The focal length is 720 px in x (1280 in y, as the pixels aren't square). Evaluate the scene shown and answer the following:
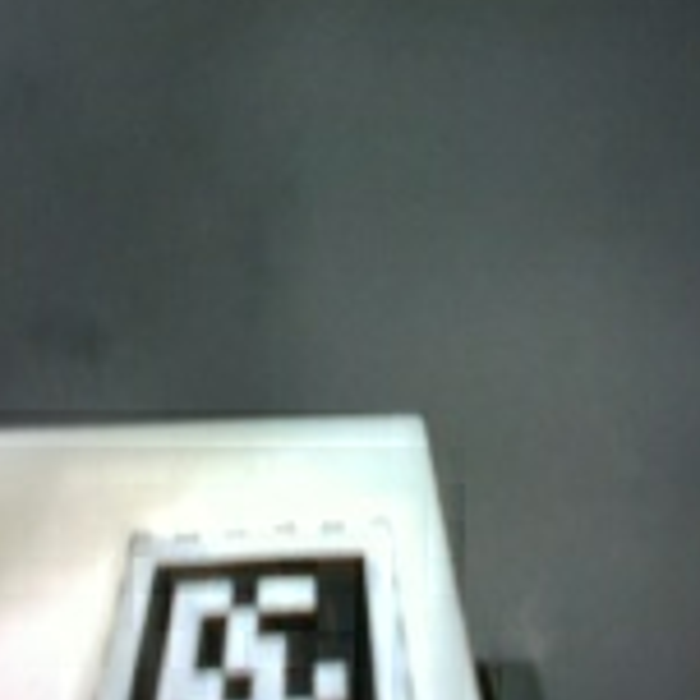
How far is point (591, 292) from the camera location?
5.96 inches

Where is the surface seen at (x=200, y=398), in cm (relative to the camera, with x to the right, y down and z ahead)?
(-3.1, 0.6, 15.2)

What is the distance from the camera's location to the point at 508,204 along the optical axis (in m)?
0.147

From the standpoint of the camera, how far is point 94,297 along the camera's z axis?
14.6cm

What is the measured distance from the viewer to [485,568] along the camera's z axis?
0.534 ft

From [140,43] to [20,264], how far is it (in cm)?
3.6

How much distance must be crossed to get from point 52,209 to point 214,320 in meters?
0.034

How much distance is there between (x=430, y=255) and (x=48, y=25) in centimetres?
7.8

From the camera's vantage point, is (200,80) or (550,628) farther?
(550,628)

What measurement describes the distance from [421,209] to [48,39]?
74mm

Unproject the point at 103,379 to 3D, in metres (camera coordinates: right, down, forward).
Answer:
(-0.051, 0.004, 0.150)

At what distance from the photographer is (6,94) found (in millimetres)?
138

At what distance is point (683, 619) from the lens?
0.550 ft

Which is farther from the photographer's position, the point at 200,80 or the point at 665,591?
the point at 665,591

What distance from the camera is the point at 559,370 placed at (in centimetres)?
15.4

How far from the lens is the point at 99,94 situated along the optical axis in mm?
139

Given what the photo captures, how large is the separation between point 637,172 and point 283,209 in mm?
71

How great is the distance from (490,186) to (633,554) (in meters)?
0.059

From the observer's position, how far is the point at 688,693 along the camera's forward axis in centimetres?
17.2

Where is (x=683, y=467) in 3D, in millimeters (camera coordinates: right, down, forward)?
(72, 14, 160)

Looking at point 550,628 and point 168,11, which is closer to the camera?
point 168,11
